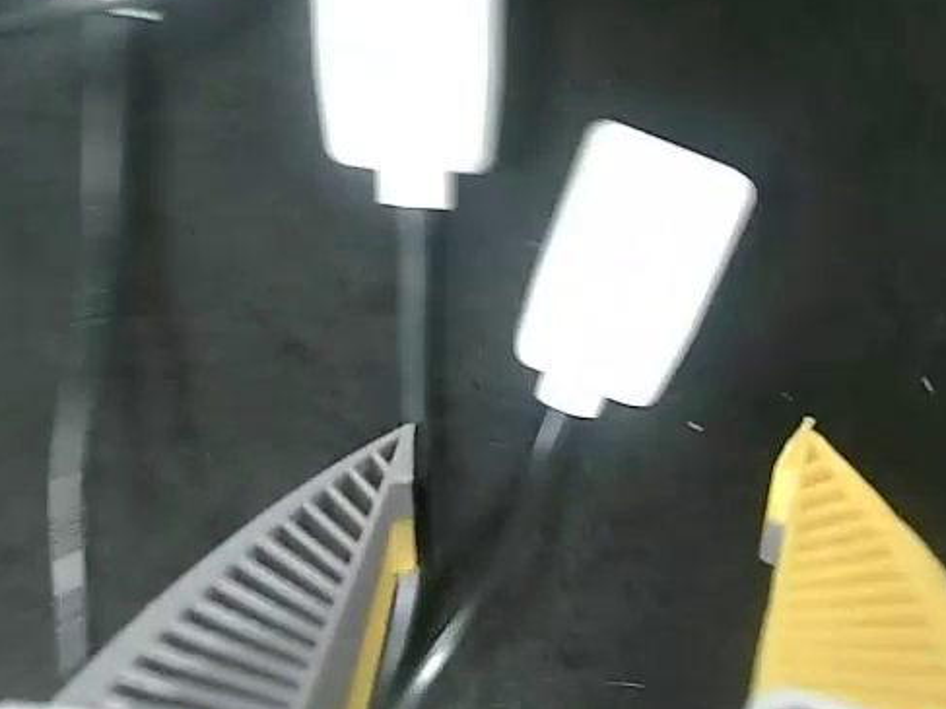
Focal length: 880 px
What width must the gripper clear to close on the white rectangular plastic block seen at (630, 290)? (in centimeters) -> 3.2 cm.
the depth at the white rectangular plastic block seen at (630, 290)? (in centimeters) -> 16.5 cm.
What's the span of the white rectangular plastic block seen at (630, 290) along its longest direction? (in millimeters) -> 56 mm.
